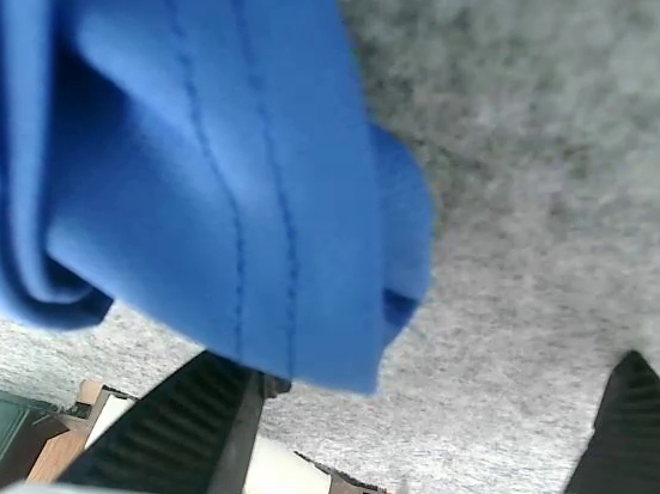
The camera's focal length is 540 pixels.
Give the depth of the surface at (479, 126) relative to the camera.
Around 7.4 centimetres.

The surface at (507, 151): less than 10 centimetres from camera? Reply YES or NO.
YES.

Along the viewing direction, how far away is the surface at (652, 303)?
Depth: 9.4 centimetres.

